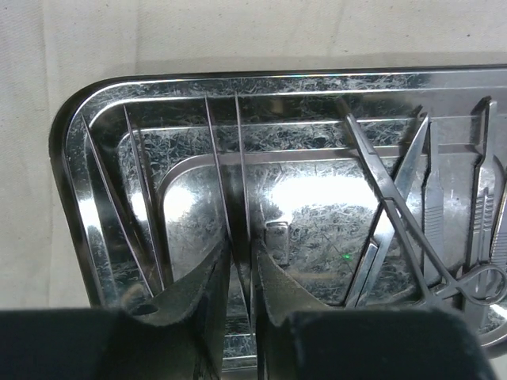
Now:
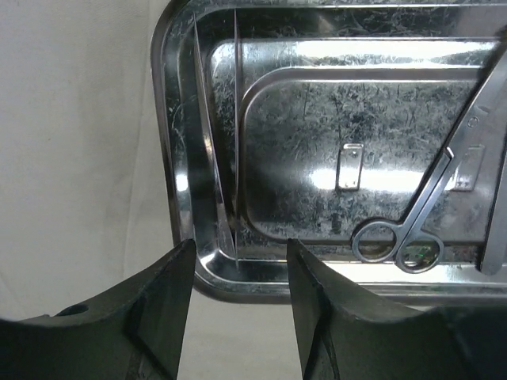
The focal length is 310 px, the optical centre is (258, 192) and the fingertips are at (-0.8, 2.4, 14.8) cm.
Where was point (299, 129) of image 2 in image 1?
[221, 212]
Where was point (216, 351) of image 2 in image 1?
out of view
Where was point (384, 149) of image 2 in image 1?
[309, 224]
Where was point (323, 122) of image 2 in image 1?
[244, 204]
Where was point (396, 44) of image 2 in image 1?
[309, 127]
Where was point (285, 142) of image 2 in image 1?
[208, 224]
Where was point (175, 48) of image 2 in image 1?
[80, 142]
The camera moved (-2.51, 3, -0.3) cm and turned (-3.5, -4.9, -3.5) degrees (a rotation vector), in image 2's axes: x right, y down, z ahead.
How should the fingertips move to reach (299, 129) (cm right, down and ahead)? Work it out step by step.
Same point in image 1: (221, 212)
Lens distortion: small
With the camera's turn undone = (221, 212) rotated by (3.5, 4.9, 3.5) degrees = (247, 191)
Shift in y = 191 − 129 = 62 px
Pixels from centre = 191 − 192 = -1 px
Depth = (focal length × move down − pixels from centre × move ahead) / shift = (310 × 3 − (-1) × (-0.3)) / 62 = (930 − 0.3) / 62 = 929.7 / 62 = 15.0 cm
Right of the camera = (x − centre x) × depth / focal length = (299 − 258) × 15.0 / 310 = 2.0 cm
Down from the camera = (y − centre y) × depth / focal length = (129 − 192) × 15.0 / 310 = -3.0 cm
Offset = (right, down, depth) − fingertips = (2.0, -3.0, 15.0) − (-0.8, 2.4, 14.8) = (2.8, -5.4, 0.2) cm
Would closing now pinch that exact spot? no
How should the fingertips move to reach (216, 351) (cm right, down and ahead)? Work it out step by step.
Same point in image 1: out of view, so can't triangulate
Estimated depth ≈ 21.8 cm
Right of the camera = (x − centre x) × depth / focal length = (216 − 258) × 21.8 / 310 = -3.0 cm
Down from the camera = (y − centre y) × depth / focal length = (351 − 192) × 21.8 / 310 = 11.2 cm
Offset = (right, down, depth) − fingertips = (-3.0, 11.2, 21.8) − (-0.8, 2.4, 14.8) = (-2.2, 8.8, 7.0) cm
Would closing now pinch that exact spot? no
